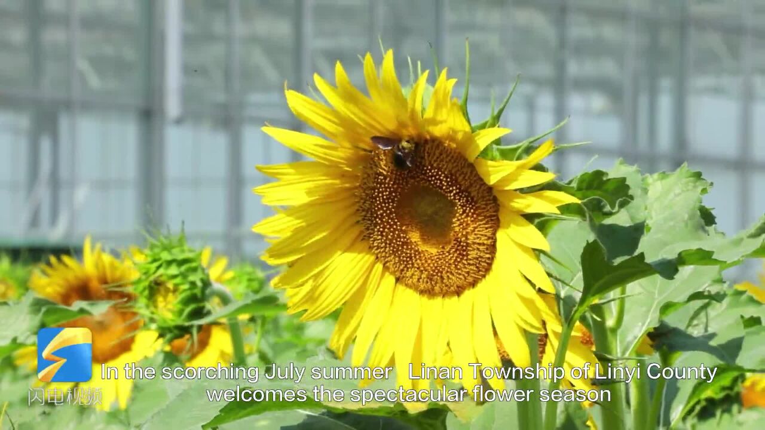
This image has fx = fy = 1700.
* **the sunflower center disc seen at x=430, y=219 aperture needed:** 3 inches
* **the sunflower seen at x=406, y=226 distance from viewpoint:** 40 inches
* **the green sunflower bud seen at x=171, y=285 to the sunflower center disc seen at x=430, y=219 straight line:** 13 inches
